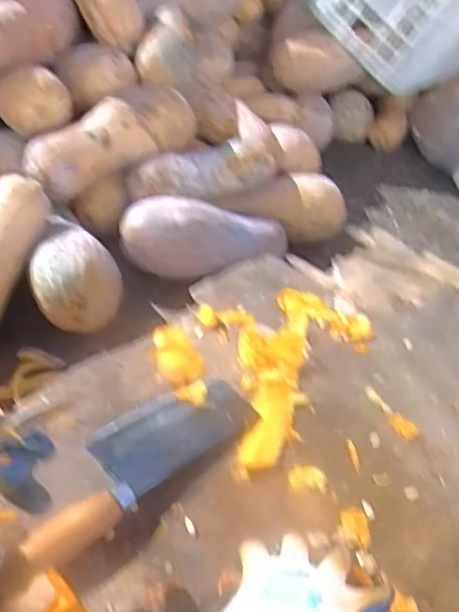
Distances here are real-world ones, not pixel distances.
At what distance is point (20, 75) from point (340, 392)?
3.312 ft

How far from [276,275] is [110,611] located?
19.15 inches

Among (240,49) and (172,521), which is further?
(240,49)

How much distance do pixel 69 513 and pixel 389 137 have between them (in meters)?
1.620

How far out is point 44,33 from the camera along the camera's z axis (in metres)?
1.224

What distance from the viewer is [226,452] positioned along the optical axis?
1.871 ft

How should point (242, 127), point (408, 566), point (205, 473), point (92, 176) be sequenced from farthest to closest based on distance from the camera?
point (242, 127)
point (92, 176)
point (205, 473)
point (408, 566)

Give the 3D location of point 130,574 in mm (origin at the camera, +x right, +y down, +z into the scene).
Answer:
(-82, 224, 471)

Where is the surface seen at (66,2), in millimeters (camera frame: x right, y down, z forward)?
(-361, -671, 1306)

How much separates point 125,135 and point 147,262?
0.274m

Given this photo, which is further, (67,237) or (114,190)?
(114,190)

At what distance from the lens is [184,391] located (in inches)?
24.88

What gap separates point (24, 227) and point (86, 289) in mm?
161

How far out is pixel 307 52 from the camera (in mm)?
1636

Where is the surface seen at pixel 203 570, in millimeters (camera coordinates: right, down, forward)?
(-22, 226, 485)

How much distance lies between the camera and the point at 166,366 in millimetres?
667

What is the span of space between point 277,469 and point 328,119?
1370 millimetres

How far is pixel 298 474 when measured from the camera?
565mm

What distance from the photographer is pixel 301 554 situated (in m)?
0.429

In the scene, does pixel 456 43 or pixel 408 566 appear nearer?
pixel 408 566

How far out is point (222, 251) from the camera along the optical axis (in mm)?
1202

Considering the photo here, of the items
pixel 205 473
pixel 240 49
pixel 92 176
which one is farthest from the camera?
pixel 240 49

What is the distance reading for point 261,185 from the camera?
1.325 metres
